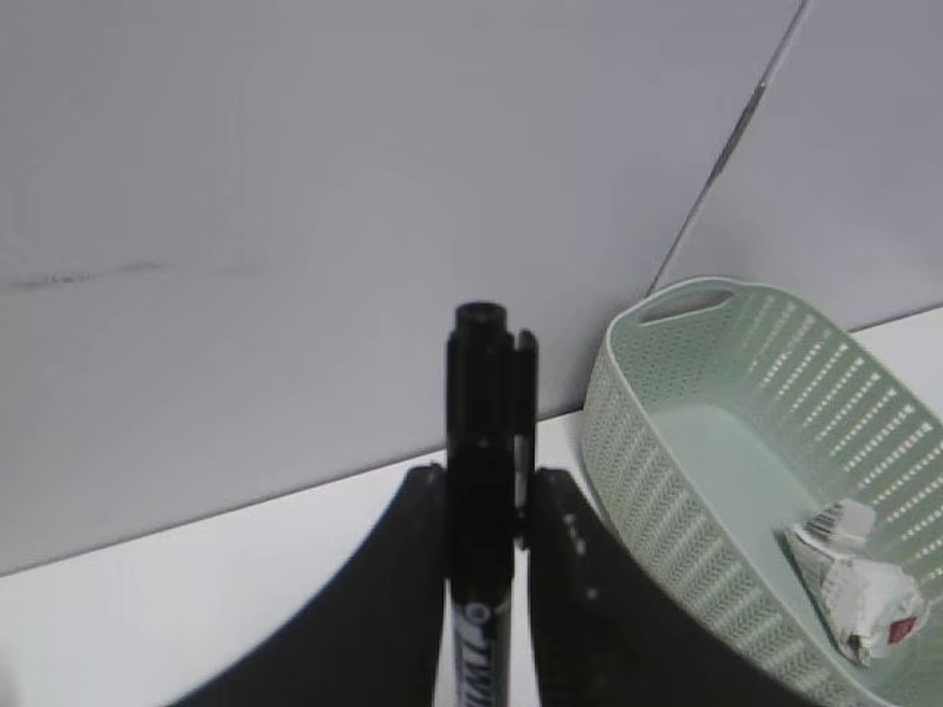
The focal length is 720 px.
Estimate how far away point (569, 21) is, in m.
0.23
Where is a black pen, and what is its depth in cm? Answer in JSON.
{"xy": [482, 444], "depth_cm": 10.3}
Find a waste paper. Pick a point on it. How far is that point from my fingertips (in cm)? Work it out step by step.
Where the fingertips would meet: pixel (486, 518), depth ~ 12.0 cm
Waste paper: pixel (855, 591), depth ~ 35.1 cm
Forward = object depth - fingertip depth = 35.1 - 12.0 = 23.1 cm
Right of the fingertips ~ 18.1 cm
Down from the fingertips ~ 9.5 cm
Distance = sqrt(forward**2 + right**2 + down**2) = sqrt(23.1**2 + 18.1**2 + 9.5**2) = 30.8 cm
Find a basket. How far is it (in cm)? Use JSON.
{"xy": [663, 444], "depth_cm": 31.1}
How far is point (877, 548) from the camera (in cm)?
38.8
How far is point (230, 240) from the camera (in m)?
0.23
